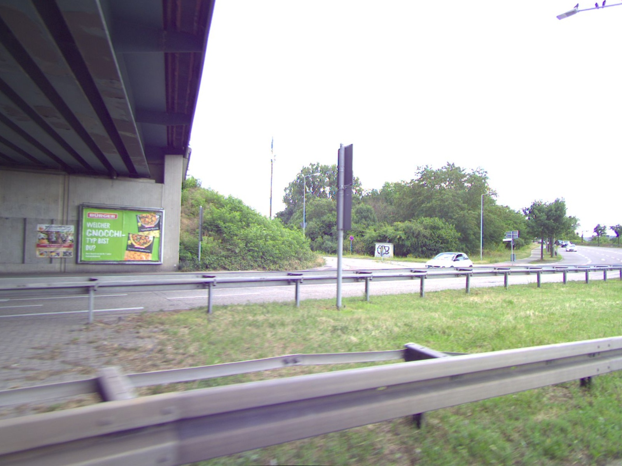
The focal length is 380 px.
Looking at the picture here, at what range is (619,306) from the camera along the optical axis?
9201 millimetres

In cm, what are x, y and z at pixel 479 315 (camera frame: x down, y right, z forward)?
(160, 341, 791)

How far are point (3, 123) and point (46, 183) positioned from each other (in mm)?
5984

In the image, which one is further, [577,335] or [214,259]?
[214,259]

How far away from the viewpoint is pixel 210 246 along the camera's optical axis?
2255 centimetres

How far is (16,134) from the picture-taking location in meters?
13.2

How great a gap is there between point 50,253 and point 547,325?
1937 centimetres

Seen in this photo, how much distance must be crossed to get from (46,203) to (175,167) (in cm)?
619

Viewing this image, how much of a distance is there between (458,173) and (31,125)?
204 ft

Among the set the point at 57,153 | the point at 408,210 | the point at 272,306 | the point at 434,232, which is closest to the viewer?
the point at 272,306

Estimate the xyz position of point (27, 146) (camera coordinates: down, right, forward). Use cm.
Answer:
(-330, -1122, 1468)

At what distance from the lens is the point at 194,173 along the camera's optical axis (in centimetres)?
3289

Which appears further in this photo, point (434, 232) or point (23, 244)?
point (434, 232)

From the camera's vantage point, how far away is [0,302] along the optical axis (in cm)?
929

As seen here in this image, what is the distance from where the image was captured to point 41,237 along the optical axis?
1721 cm

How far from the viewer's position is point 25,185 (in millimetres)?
16993

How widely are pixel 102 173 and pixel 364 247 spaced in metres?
42.6

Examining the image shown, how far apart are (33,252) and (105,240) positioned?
9.86 feet

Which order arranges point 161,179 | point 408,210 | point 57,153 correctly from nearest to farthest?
point 57,153, point 161,179, point 408,210

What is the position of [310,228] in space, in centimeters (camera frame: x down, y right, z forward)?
(-76, -18, 6457)

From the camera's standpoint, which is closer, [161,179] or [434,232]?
[161,179]

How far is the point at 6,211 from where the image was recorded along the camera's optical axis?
16.6 m

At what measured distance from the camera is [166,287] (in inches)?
282
